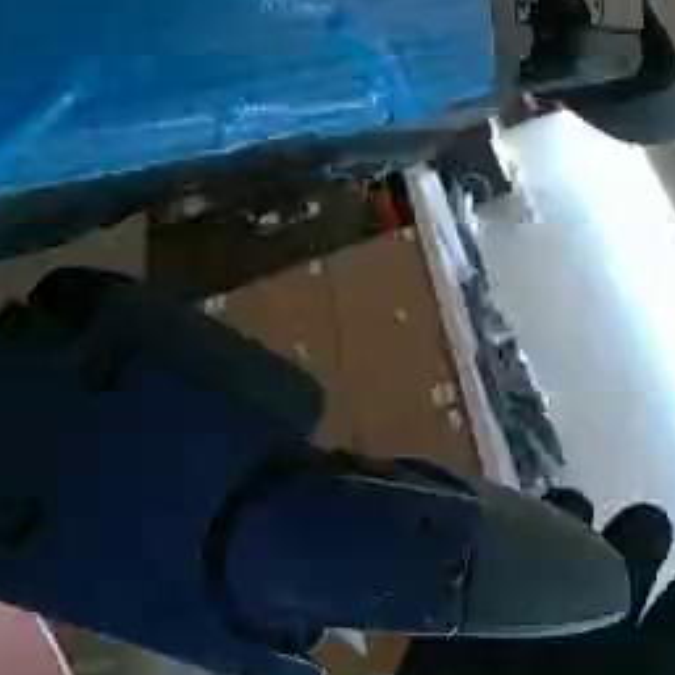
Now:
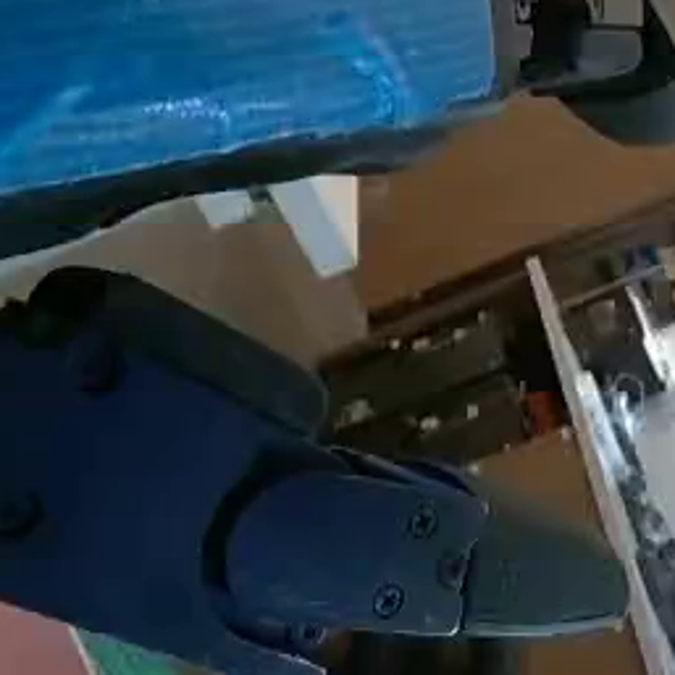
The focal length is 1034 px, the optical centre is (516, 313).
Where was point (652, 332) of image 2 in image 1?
[501, 132]
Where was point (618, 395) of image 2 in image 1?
[463, 195]
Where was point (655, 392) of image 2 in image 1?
[501, 192]
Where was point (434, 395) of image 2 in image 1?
[273, 191]
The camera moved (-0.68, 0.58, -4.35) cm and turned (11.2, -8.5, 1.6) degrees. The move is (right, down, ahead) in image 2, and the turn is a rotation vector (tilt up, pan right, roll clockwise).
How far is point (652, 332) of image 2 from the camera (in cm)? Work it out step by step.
Same point in image 1: (501, 132)
Lens distortion: small
With the camera's turn undone = (501, 132) rotated by (-11.2, 8.5, -1.6) degrees = (653, 334)
Shift in y = 334 - 332 = 2 px, too small to triangulate
Depth by eye ≈ 325.3 cm
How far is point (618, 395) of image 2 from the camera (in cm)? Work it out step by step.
Same point in image 1: (463, 195)
Lens distortion: small
With the camera's turn undone = (463, 195) rotated by (-11.2, 8.5, -1.6) degrees = (617, 397)
Shift in y = 397 - 395 = 2 px, too small to triangulate
Depth by eye ≈ 306.1 cm
